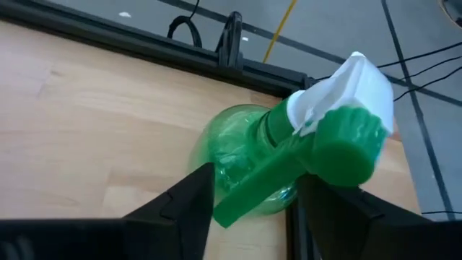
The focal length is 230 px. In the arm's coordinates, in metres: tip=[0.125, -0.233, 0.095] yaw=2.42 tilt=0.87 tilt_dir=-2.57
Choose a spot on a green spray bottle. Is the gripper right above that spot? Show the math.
Green spray bottle: pixel (318, 136)
Going straight down, the gripper lands at: (256, 171)
Gap right in the picture: about -0.002 m
Gap up in the picture: about -0.004 m
Picture right, in the arm's axes = (cos(yaw), sin(yaw)) = (cos(2.42), sin(2.42)) = (-0.751, 0.661)
Picture up, in the arm's axes = (-sin(yaw), cos(yaw)) = (-0.661, -0.751)
Move = gap right * picture right + gap up * picture up = -0.002 * (-0.751, 0.661) + (-0.004) * (-0.661, -0.751) = (0.004, 0.002) m
Target = tip + move = (0.125, -0.233) + (0.004, 0.002) = (0.129, -0.231) m
Distance to move = sqrt(0.004^2 + 0.002^2) = 0.004 m
Lined up (within 0.02 m)? 0.004 < 0.02, so yes
